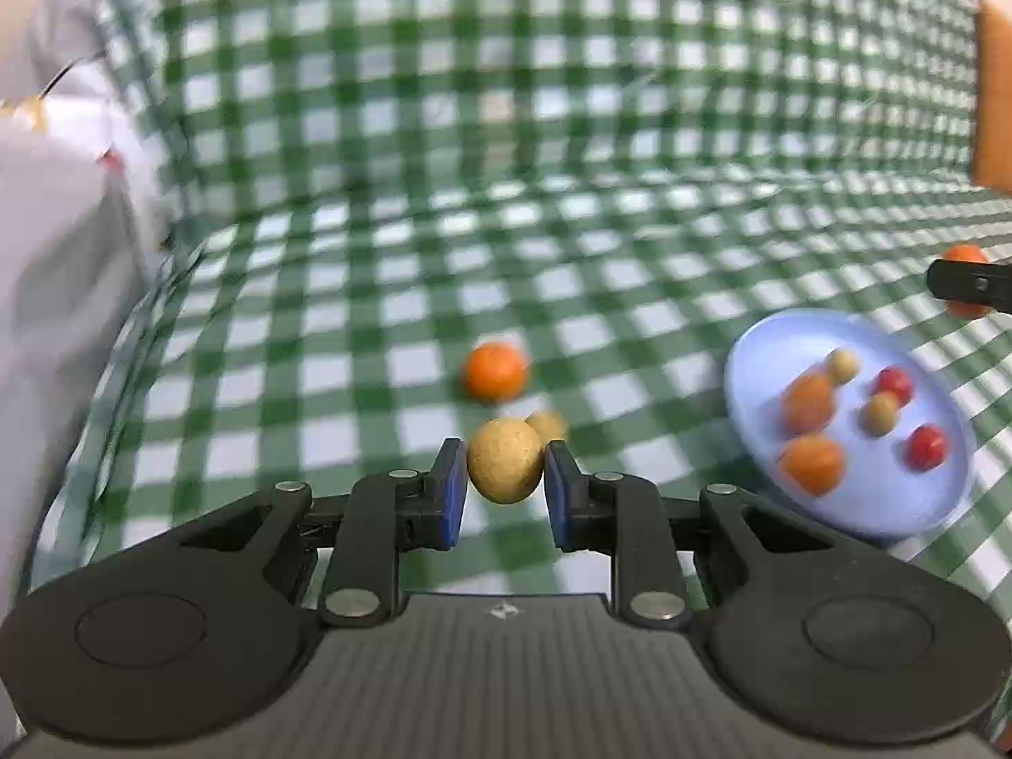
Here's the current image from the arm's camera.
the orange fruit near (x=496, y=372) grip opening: 4 cm
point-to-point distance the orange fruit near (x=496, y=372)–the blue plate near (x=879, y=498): 26 cm
